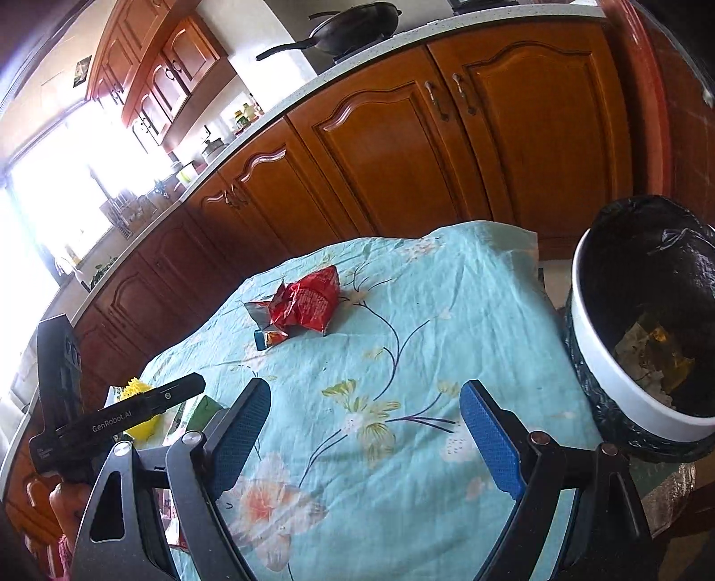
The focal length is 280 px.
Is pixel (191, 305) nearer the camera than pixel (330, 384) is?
no

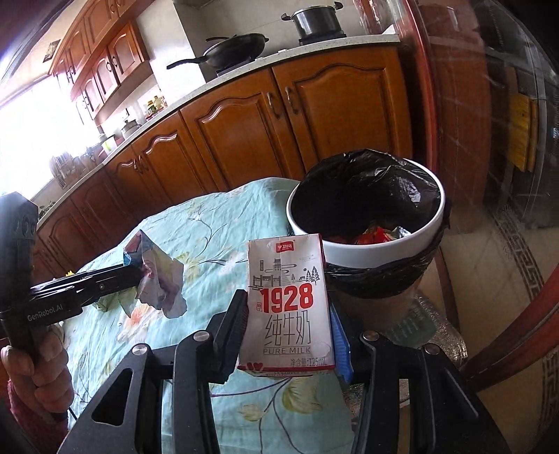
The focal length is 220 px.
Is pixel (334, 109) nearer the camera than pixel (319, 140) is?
yes

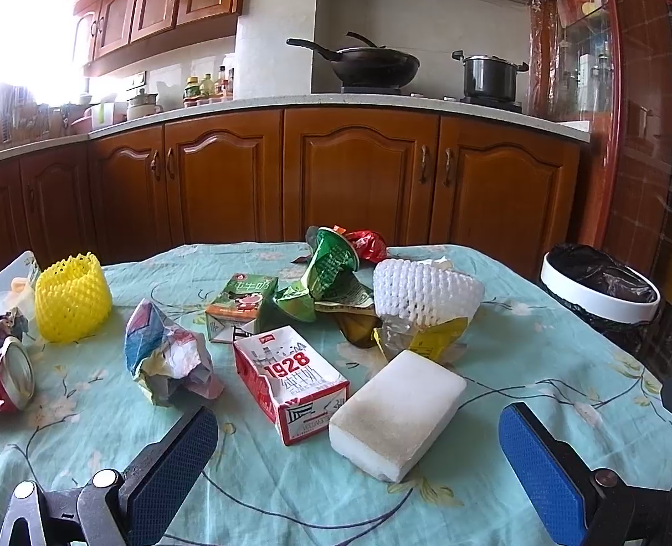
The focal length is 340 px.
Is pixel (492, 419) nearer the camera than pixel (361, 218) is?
yes

